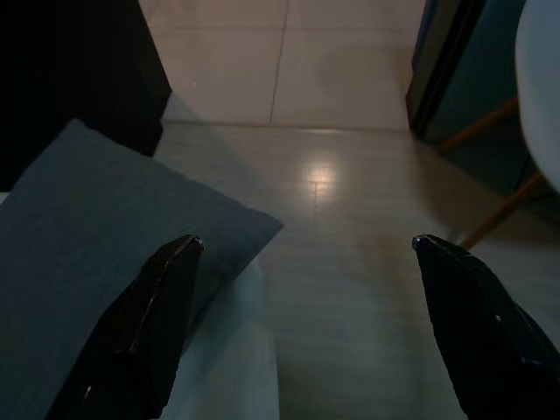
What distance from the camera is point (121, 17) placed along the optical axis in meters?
0.856

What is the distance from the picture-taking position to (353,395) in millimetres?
792

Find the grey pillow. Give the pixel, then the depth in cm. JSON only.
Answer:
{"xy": [97, 244], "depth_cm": 31.6}

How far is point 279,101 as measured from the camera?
1177 mm

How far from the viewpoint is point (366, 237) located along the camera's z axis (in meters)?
0.908

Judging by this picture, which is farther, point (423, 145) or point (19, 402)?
point (423, 145)

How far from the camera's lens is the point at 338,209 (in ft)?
3.120

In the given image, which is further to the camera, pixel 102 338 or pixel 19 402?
pixel 19 402

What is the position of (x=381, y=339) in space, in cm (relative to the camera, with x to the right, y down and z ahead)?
(22.8, 30.1, 82.1)

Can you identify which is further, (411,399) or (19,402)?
(411,399)

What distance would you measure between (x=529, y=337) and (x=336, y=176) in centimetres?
95.2

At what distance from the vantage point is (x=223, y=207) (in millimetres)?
363

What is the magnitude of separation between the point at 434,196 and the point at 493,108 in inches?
10.52

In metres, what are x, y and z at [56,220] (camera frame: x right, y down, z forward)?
(-0.208, 0.012, 0.327)

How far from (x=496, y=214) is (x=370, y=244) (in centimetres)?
28.7

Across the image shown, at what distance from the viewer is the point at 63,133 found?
41.1cm

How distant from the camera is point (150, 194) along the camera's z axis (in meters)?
0.345

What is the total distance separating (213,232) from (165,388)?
26.4cm
